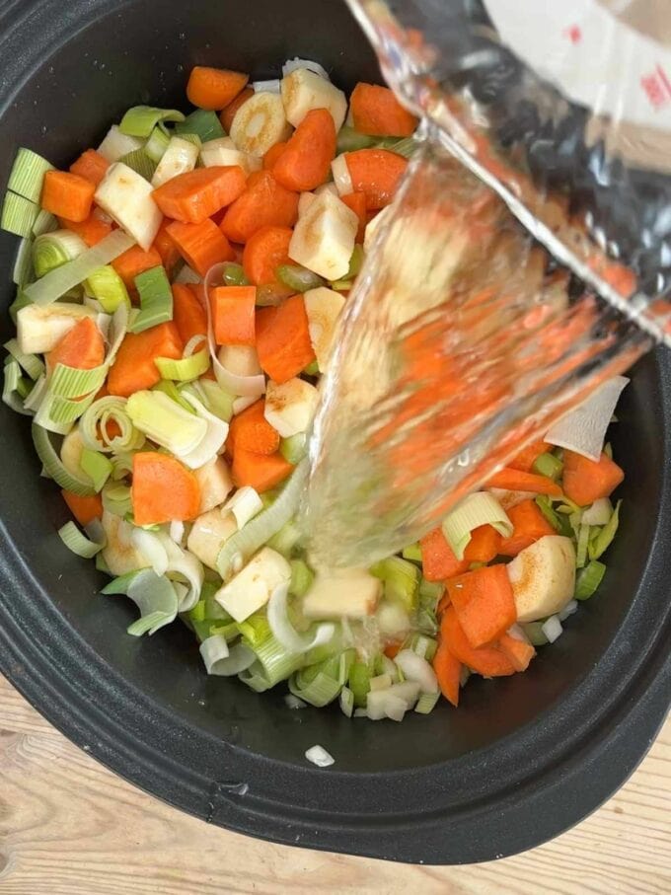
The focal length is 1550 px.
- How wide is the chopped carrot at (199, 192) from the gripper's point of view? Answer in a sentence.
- My estimate is 1.6 centimetres.
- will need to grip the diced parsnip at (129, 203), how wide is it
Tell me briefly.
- Around 1.7 centimetres, I'd say.
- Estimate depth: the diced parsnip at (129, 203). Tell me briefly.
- Around 52.2 centimetres.
